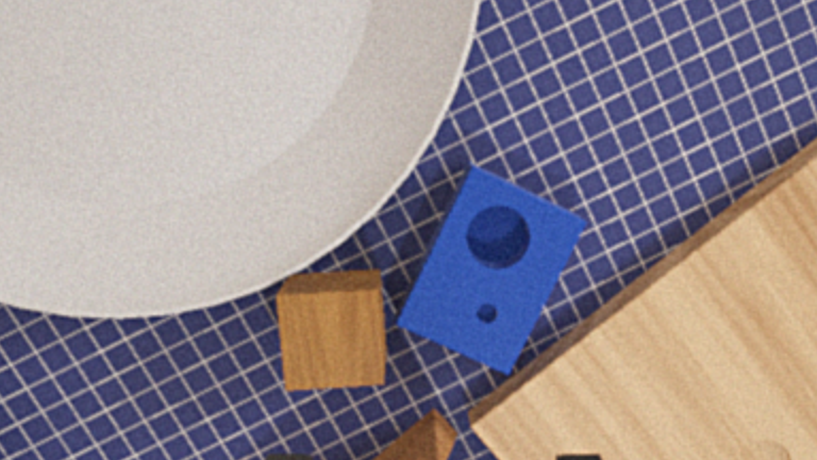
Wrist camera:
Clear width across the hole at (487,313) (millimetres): 8
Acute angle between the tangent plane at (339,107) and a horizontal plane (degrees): 21
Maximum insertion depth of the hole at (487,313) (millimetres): 4
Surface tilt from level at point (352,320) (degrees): 0
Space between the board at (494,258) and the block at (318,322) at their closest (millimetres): 5
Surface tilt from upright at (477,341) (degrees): 90
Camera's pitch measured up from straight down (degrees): 9
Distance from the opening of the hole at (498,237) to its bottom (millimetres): 13
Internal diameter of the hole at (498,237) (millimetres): 24
